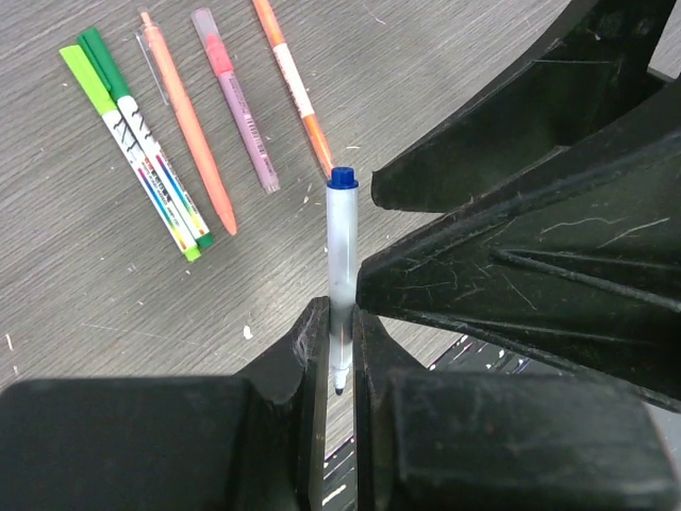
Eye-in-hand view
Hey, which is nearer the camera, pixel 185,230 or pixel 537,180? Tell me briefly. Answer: Going with pixel 537,180.
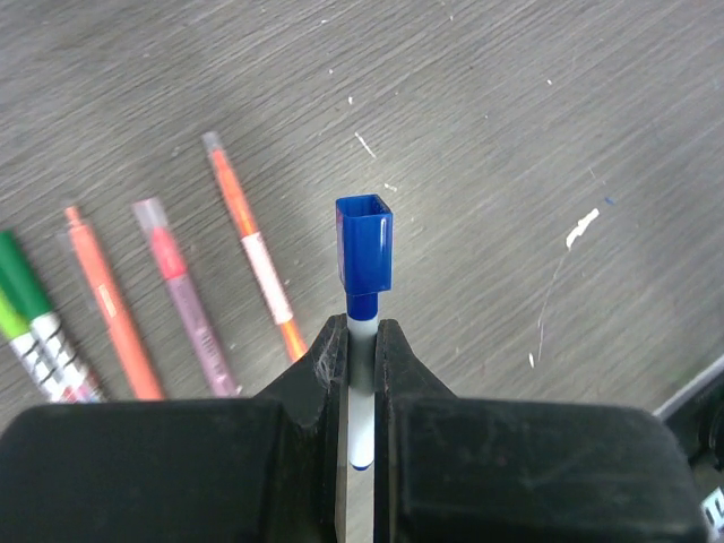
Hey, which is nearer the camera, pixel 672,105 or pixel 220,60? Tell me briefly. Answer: Going with pixel 220,60.
